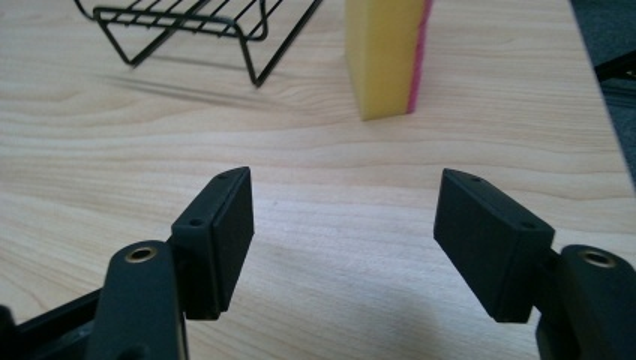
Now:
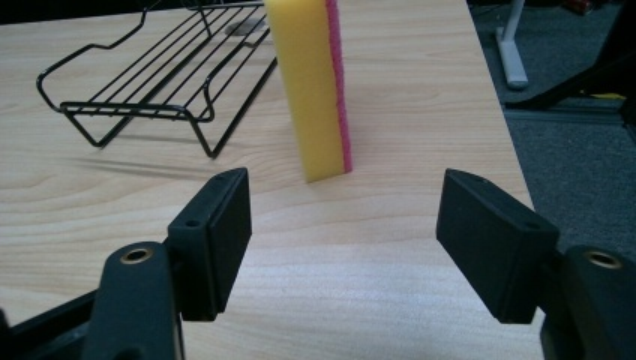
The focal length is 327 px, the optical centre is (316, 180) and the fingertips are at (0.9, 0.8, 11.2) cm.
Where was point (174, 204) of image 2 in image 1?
[214, 131]
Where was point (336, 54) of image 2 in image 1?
out of view
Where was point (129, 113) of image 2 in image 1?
[171, 25]
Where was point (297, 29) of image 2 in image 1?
out of view
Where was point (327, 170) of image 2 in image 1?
[387, 110]
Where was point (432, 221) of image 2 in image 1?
[505, 173]
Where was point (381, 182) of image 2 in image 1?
[447, 127]
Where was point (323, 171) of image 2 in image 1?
[383, 109]
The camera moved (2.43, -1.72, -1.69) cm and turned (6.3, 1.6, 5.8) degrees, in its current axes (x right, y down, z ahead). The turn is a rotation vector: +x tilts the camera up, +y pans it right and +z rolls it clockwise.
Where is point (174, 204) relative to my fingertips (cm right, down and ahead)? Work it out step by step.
Match in image 1: (214, 131)
Lens distortion: small
With the camera's turn undone = (214, 131) rotated by (-6.3, -1.6, -5.8) degrees = (202, 178)
Parallax in x = 202 − 174 = 28 px
Pixels from centre = 202 − 316 = -114 px
Depth = (focal length × move right − pixels from centre × move ahead) ÷ parallax = (327 × 2.43 − (-114) × (-1.69)) ÷ 28 = (794.61 − 192.66) ÷ 28 = 601.95 ÷ 28 = 21.5 cm
Right of the camera = (x − centre x) × depth ÷ focal length = (174 − 316) × 21.5 ÷ 327 = -9.3 cm
Down from the camera = (y − centre y) × depth ÷ focal length = (204 − 180) × 21.5 ÷ 327 = 1.6 cm
From the fingertips = (right, down, depth) − fingertips = (-9.3, 1.6, 21.5) − (0.9, 0.8, 11.2) = (-10.2, 0.8, 10.3) cm
If I closed now, would that point be between the fingertips? no
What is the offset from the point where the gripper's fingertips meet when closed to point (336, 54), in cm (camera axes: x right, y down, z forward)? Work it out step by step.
Match in image 1: out of view, so can't triangulate
Depth ≈ 14.6 cm
Right of the camera = (x − centre x) × depth ÷ focal length = (336 − 316) × 14.6 ÷ 327 = 0.9 cm
Down from the camera = (y − centre y) × depth ÷ focal length = (54 − 180) × 14.6 ÷ 327 = -5.6 cm
From the fingertips = (right, down, depth) − fingertips = (0.9, -5.6, 14.6) − (0.9, 0.8, 11.2) = (0.0, -6.4, 3.4) cm
If I closed now, would that point be between the fingertips? no
